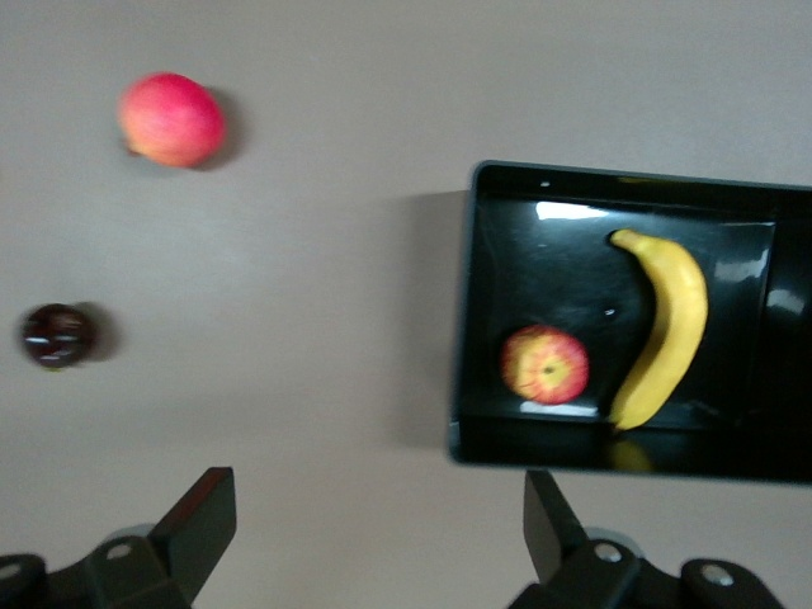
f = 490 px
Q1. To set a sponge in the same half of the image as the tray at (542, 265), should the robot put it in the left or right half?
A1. Right

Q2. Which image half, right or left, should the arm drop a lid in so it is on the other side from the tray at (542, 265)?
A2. Left

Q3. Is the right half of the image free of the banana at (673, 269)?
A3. No

